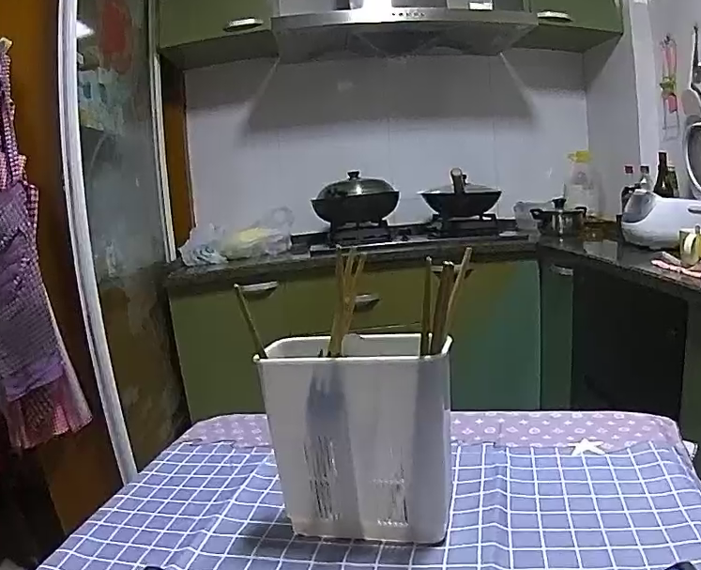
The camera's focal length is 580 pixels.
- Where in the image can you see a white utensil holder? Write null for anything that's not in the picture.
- [361, 439]
